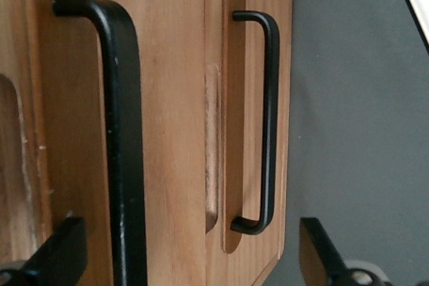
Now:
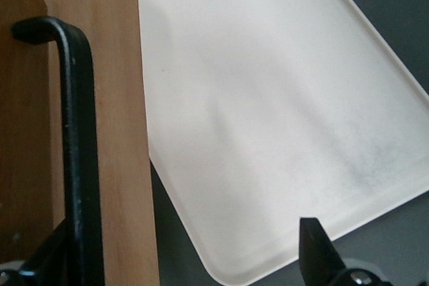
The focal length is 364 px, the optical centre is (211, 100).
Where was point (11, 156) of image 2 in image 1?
moved
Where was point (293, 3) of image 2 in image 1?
out of view
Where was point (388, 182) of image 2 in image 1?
out of view
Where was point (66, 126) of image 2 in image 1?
moved
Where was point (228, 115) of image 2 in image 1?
out of view
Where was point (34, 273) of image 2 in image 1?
on the gripper
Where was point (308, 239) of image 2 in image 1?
on the gripper
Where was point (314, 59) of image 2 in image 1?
out of view
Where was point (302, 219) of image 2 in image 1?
on the gripper
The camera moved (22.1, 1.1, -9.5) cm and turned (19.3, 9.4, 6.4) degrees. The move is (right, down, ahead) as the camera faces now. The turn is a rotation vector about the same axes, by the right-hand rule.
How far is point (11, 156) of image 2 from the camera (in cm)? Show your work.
Match in image 1: it moved, so can't triangulate
Depth ≈ 14.3 cm
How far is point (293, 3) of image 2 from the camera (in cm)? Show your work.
Match in image 1: out of view, so can't triangulate
Depth ≈ 37.7 cm
